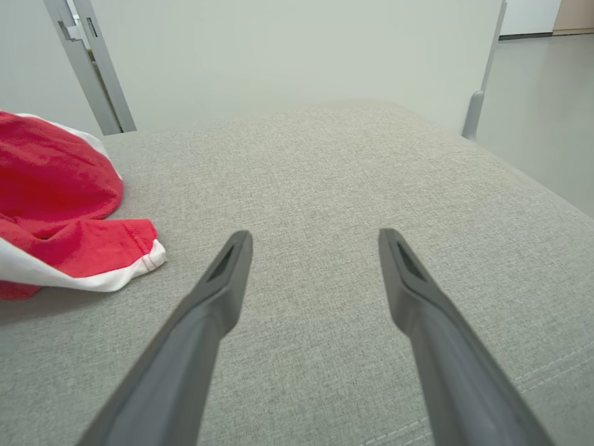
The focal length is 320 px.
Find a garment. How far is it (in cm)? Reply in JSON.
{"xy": [8, 197], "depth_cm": 22.9}
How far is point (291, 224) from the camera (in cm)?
26.8
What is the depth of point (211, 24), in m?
0.672
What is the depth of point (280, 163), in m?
0.346
